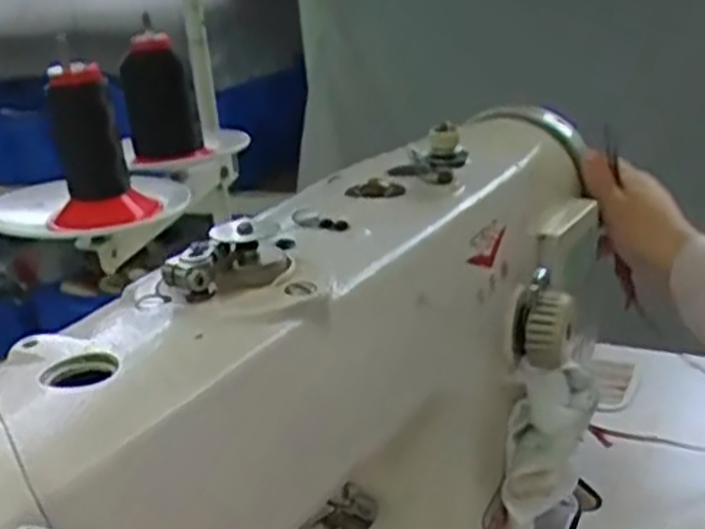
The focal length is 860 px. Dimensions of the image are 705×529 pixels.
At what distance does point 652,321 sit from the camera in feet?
1.993

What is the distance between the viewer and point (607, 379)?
26.17 inches

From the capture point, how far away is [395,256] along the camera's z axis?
343mm

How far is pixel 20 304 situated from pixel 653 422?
1.825m

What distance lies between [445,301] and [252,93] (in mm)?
1318

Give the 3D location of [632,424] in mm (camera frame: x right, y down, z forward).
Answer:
(211, 120, 633)

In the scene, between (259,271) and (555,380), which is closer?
(259,271)

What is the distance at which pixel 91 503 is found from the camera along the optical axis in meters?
0.210

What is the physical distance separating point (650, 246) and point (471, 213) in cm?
20.8

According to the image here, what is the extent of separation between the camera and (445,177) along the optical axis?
16.23 inches

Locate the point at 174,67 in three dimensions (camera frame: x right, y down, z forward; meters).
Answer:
(-0.129, -0.143, 0.637)

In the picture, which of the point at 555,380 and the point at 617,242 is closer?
the point at 555,380

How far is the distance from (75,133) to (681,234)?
0.382 meters

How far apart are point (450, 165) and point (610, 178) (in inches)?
7.84

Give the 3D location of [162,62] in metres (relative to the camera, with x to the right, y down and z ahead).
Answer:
(-0.137, -0.145, 0.633)

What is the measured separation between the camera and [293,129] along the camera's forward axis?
1622 mm

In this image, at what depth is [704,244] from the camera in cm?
53.8

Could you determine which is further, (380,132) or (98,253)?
(380,132)

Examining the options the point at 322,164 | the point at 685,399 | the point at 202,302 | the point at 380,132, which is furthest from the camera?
the point at 322,164

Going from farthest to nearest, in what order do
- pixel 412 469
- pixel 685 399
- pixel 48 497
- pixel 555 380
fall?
pixel 685 399 → pixel 555 380 → pixel 412 469 → pixel 48 497

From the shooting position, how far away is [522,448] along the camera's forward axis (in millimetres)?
474

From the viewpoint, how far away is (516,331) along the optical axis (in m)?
0.460

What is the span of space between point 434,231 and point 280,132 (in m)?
1.322
